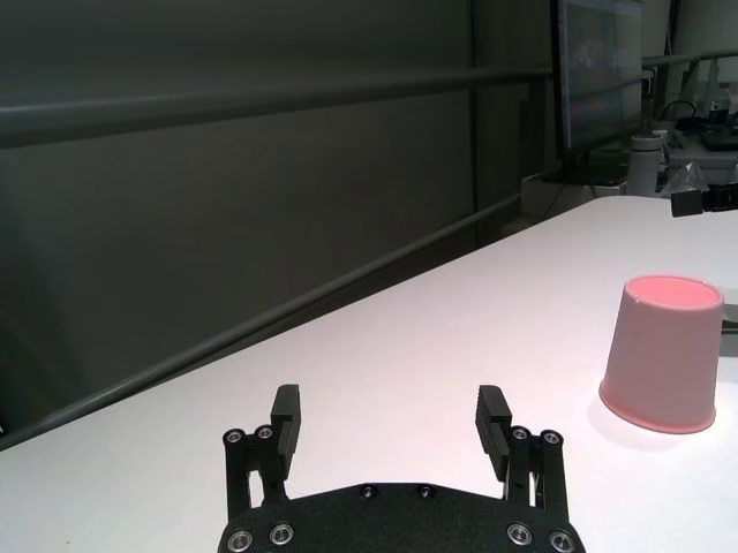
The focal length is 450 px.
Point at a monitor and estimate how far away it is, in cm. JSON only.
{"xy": [595, 33], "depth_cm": 109.2}
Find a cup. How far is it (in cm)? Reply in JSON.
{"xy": [657, 386], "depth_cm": 26.8}
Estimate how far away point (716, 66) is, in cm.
309.0
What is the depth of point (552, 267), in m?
0.540
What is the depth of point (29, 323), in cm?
69.1
